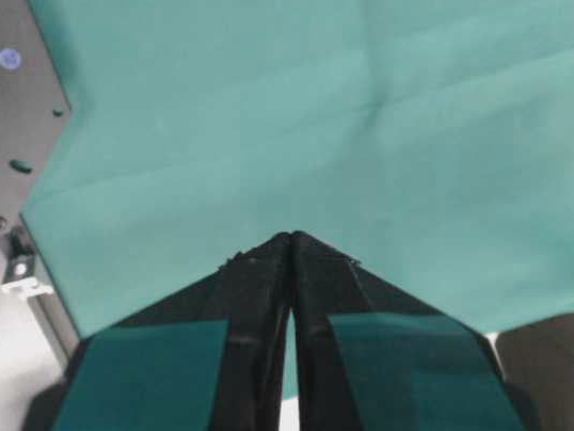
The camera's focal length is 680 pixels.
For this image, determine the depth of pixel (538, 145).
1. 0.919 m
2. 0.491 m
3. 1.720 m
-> 2
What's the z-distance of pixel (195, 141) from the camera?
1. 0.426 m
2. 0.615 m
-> 1
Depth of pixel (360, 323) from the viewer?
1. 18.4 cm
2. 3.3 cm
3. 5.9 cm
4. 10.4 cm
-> 4
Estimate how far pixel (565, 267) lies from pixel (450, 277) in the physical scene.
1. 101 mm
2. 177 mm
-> 1
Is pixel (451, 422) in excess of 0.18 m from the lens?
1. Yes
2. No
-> 2
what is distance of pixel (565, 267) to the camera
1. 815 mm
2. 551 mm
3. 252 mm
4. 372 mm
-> 2
